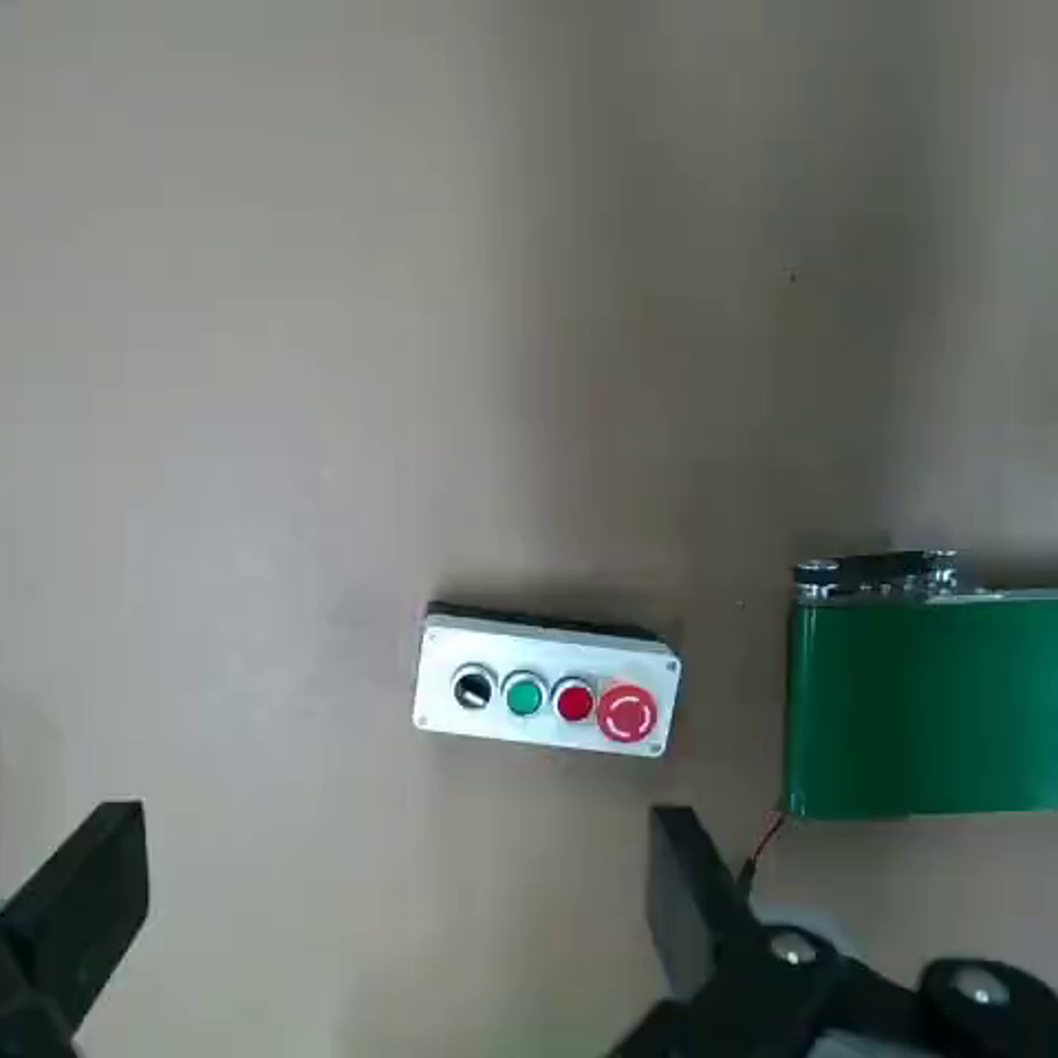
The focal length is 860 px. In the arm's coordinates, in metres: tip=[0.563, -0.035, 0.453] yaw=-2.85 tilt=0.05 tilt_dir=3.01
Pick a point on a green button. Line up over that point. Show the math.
Green button: pixel (525, 695)
Spot straight below the gripper: (418, 518)
Gap right in the image ≈ 0.069 m
Gap up in the image ≈ -0.107 m
Image right, in the arm's axes = (cos(yaw), sin(yaw)) = (cos(-2.85), sin(-2.85)) = (-0.958, -0.287)
Image up, in the arm's axes = (-sin(yaw), cos(yaw)) = (0.287, -0.958)
Move = gap right * image right + gap up * image up = 0.069 * (-0.958, -0.287) + (-0.107) * (0.287, -0.958) = (-0.097, 0.083) m
Target = tip + move = (0.563, -0.035) + (-0.097, 0.083) = (0.466, 0.048) m
Distance to move = sqrt((-0.097)^2 + 0.083^2) = 0.128 m
Lined up before the move (within 0.02 m)? 0.128 >= 0.02, so no
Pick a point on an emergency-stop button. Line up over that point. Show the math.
Emergency-stop button: pixel (629, 706)
Spot straight below the gripper: (418, 518)
Gap right in the image ≈ 0.134 m
Gap up in the image ≈ -0.112 m
Image right, in the arm's axes = (cos(yaw), sin(yaw)) = (cos(-2.85), sin(-2.85)) = (-0.958, -0.287)
Image up, in the arm's axes = (-sin(yaw), cos(yaw)) = (0.287, -0.958)
Move = gap right * image right + gap up * image up = 0.134 * (-0.958, -0.287) + (-0.112) * (0.287, -0.958) = (-0.161, 0.069) m
Target = tip + move = (0.563, -0.035) + (-0.161, 0.069) = (0.402, 0.034) m
Distance to move = sqrt((-0.161)^2 + 0.069^2) = 0.175 m
Lined up before the move (within 0.02 m)? 0.175 >= 0.02, so no
